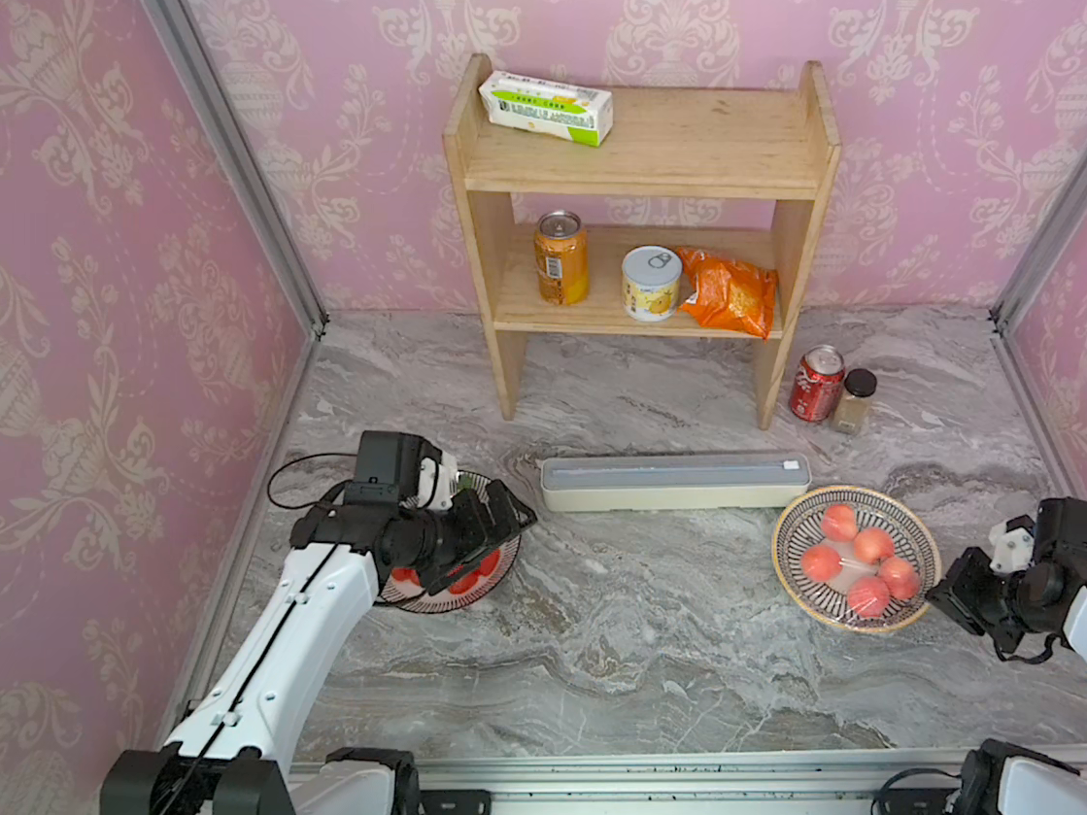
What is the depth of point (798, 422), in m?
1.08
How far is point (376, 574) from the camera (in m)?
0.58
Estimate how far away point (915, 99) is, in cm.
96.0
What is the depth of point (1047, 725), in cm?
81.8
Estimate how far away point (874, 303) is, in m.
1.25
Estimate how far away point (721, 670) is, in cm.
86.1
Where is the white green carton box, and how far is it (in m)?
(581, 114), 0.773 m
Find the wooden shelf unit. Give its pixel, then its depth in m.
(647, 212), 1.105 m
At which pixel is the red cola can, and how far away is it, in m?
(816, 388), 1.026 m
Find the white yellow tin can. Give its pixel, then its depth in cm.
(651, 275), 90.2 cm
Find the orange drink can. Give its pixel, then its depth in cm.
(560, 246), 86.6 cm
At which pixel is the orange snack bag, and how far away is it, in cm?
(727, 293), 89.1 cm
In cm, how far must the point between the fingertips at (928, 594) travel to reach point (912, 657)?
7.7
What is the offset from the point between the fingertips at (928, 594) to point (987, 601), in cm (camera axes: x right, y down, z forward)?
1.2, -2.7, -11.7
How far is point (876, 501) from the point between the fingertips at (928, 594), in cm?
14.1
